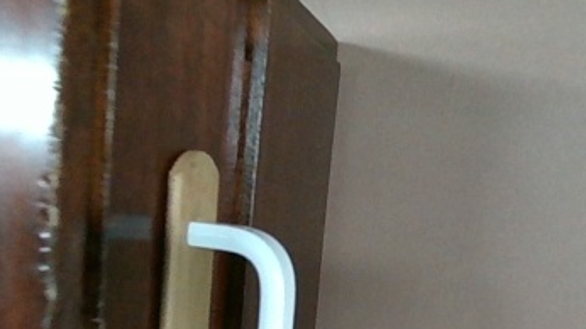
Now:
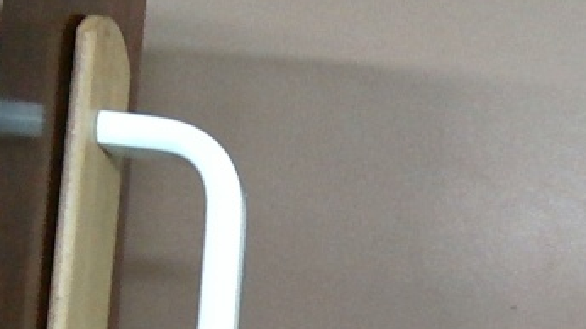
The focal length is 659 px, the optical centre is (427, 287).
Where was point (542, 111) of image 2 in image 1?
out of view
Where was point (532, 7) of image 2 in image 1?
out of view
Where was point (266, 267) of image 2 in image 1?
out of view
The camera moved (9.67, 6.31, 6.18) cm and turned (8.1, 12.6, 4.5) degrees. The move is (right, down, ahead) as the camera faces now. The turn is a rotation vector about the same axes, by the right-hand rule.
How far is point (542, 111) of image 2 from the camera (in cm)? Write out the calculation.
In image 1: out of view, so can't triangulate
Depth ≈ 29.4 cm
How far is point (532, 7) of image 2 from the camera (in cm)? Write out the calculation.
In image 1: out of view, so can't triangulate
Depth ≈ 29.6 cm
